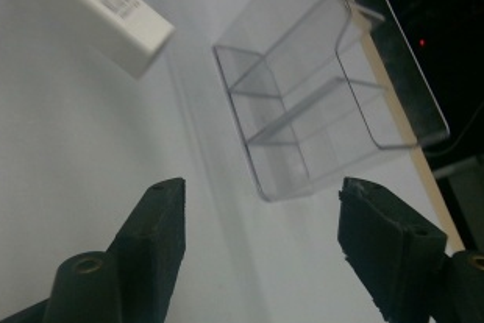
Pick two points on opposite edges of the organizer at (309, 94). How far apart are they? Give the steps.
Actual span ≈ 11.5 cm
Opposite edges: (236, 117), (405, 44)
Span in the image = sqrt((405 - 236)^2 + (117 - 44)^2) = 184 px
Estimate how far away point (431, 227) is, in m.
0.07
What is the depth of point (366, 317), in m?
0.24
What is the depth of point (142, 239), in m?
0.07
